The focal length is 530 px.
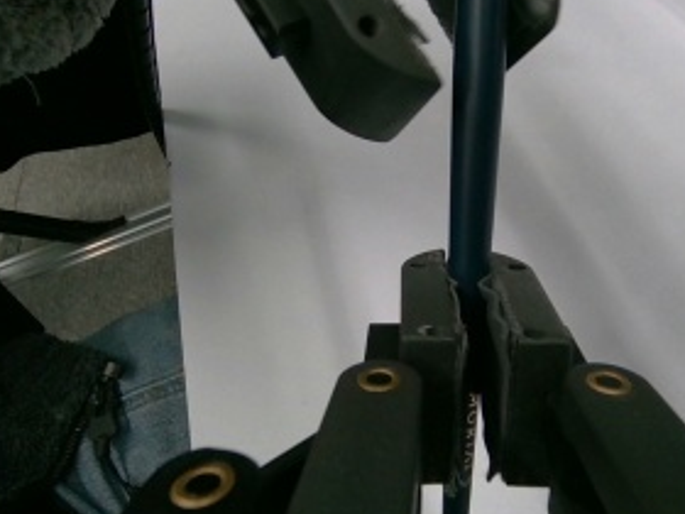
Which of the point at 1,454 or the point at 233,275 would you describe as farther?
the point at 1,454

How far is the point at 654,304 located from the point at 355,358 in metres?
0.110

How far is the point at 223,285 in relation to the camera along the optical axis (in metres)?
0.243

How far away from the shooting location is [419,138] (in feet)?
0.840

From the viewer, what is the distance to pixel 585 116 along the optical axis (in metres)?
0.231

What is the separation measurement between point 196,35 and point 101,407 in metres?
0.246

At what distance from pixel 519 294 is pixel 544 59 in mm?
221

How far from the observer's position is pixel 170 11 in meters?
0.407

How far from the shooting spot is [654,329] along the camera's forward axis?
0.170m

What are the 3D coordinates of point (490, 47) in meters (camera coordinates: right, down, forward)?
(0.021, -0.030, 0.073)

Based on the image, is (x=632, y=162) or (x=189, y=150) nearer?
(x=632, y=162)

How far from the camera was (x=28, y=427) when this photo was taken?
0.309 meters

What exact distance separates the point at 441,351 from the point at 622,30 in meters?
0.256

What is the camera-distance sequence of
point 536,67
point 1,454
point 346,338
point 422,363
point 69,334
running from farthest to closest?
point 69,334
point 1,454
point 536,67
point 346,338
point 422,363

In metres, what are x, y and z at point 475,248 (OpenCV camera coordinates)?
(0.022, -0.001, 0.087)

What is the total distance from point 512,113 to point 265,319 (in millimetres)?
148

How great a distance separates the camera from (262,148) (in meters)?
0.289

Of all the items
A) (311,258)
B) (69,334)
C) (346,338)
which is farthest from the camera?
(69,334)

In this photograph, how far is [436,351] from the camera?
0.240 feet

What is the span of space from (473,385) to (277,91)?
262 mm

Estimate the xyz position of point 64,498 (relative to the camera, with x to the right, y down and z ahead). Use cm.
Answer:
(-14.7, 12.9, 30.5)

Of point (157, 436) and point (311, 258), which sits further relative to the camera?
point (157, 436)

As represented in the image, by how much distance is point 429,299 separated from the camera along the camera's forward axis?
0.083 metres
